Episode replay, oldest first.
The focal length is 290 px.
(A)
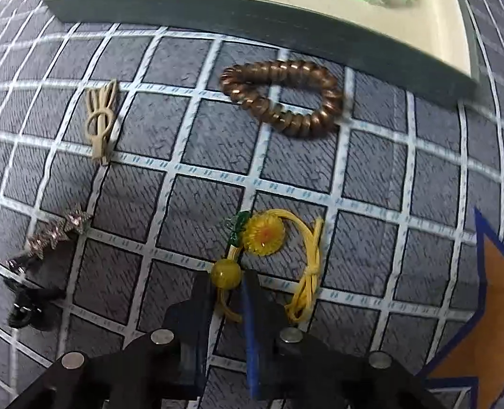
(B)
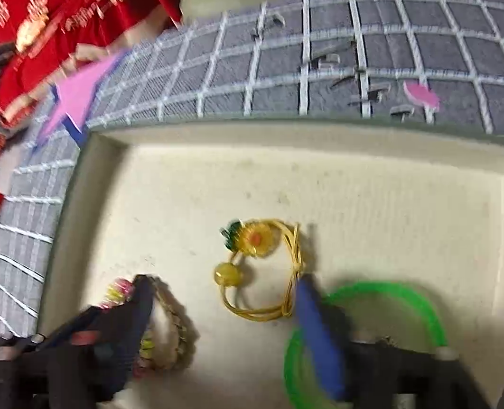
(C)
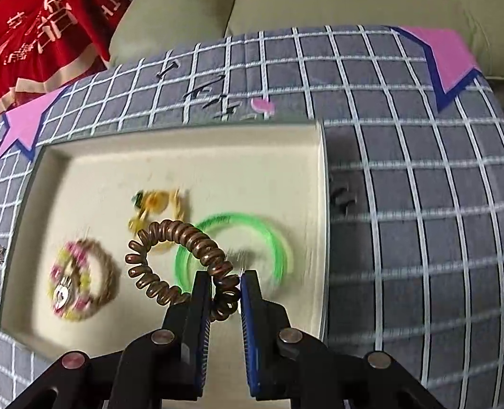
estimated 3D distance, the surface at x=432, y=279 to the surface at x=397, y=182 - 8.0 cm
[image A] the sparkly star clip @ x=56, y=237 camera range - 12.7 cm
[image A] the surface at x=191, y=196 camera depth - 13.5 cm
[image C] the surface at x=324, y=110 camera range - 24.7 cm
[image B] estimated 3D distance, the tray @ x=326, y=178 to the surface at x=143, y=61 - 23.5 cm
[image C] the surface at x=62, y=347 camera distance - 20.7 cm
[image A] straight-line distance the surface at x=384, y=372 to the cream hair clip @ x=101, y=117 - 17.1 cm
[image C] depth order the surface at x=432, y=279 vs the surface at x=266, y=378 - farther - the surface at x=432, y=279
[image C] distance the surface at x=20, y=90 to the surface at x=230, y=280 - 107.4 cm
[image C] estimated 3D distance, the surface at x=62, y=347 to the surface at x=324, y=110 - 32.6 cm
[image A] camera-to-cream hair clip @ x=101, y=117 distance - 14.2 cm
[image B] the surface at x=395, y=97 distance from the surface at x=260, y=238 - 11.5 cm
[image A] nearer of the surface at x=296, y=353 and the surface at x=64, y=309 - the surface at x=296, y=353
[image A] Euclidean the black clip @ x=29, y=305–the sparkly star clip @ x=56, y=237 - 4.2 cm
